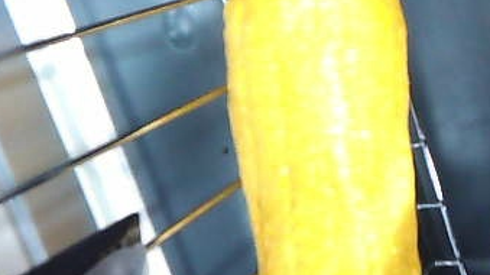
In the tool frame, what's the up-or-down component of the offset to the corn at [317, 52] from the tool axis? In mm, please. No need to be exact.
up 31 millimetres

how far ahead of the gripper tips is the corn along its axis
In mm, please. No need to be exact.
24 millimetres

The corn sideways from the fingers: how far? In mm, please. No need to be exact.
left 2 millimetres

